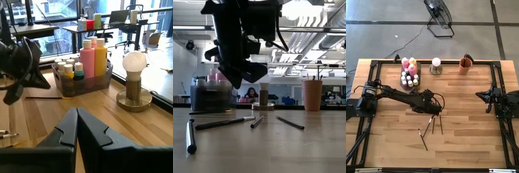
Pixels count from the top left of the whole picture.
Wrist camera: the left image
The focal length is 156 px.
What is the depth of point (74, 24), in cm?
364.5
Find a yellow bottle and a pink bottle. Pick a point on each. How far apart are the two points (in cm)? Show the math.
Yellow bottle: pixel (100, 57), depth ≈ 52.2 cm
Pink bottle: pixel (87, 60), depth ≈ 51.6 cm
Gap in the image plane ≈ 4.6 cm
Depth gap = 52.2 − 51.6 = 0.6 cm
Straight-line distance = √(gap in the image plane² + depth gap²) = √(4.6² + 0.6²) = 4.6 cm
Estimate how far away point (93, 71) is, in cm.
53.7
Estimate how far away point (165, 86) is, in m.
2.204
